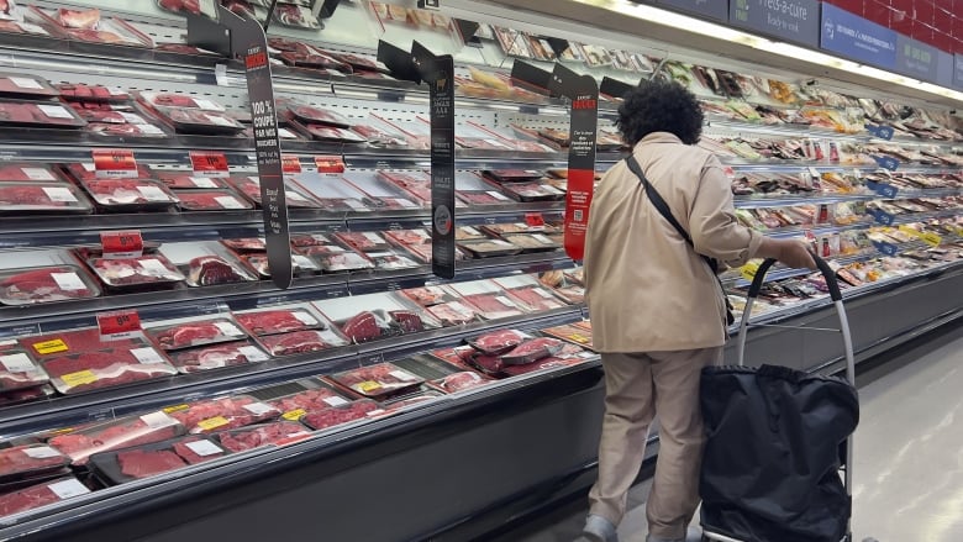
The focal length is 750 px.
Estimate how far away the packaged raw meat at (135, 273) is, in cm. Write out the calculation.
Opposite edges: (94, 274), (177, 269)
Real span ≈ 29.1 cm
Apparent span = √((177 - 94)² + (274 - 269)²) = 83 px
Distance from the camera = focal length · real span / apparent span = 750 · 29.1 / 83 = 263.0 cm
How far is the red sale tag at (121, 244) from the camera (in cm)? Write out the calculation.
Opposite edges: (100, 245), (143, 243)
Real span ≈ 15.0 cm
Apparent span = √((143 - 100)² + (245 - 243)²) = 43 px
Distance from the camera = focal length · real span / apparent span = 750 · 15.0 / 43 = 261.6 cm
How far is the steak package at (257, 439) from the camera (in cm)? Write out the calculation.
Opposite edges: (220, 444), (307, 428)
Real span ≈ 30.0 cm
Apparent span = √((307 - 220)² + (444 - 428)²) = 88 px
Distance from the camera = focal length · real span / apparent span = 750 · 30.0 / 88 = 255.7 cm
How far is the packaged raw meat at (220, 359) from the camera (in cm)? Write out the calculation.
Opposite edges: (174, 365), (263, 351)
Real span ≈ 33.9 cm
Apparent span = √((263 - 174)² + (365 - 351)²) = 90 px
Distance from the camera = focal length · real span / apparent span = 750 · 33.9 / 90 = 282.5 cm
